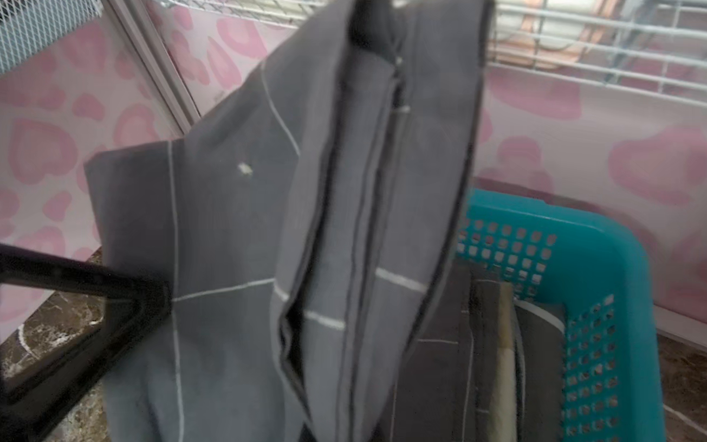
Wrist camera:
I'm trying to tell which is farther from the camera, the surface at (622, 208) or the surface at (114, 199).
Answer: It would be the surface at (622, 208).
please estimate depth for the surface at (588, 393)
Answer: Approximately 9.7 inches.
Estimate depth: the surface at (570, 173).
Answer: 12.3 inches from the camera.
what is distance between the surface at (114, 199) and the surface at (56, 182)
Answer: Estimated: 15.9 inches.
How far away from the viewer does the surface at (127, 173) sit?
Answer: The depth is 5.9 inches.
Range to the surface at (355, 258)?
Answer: Depth: 3.1 inches.
